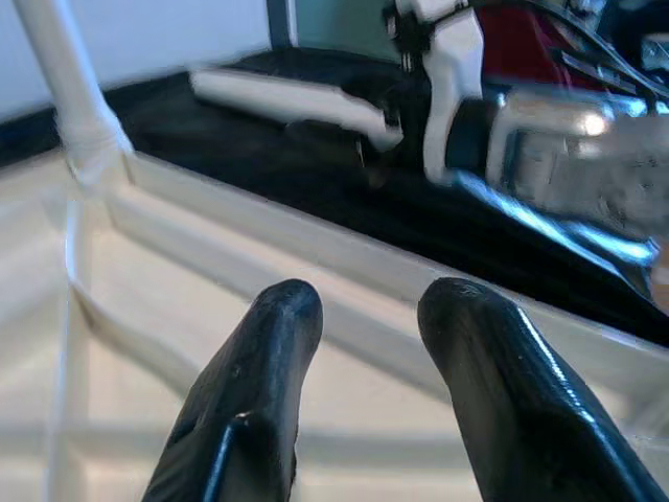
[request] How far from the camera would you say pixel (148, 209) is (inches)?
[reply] about 11 inches
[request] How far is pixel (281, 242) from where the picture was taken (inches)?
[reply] about 10 inches
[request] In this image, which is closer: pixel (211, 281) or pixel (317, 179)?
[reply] pixel (211, 281)
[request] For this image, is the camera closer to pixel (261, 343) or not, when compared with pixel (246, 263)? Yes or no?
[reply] yes
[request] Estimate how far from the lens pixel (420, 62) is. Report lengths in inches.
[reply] about 10 inches
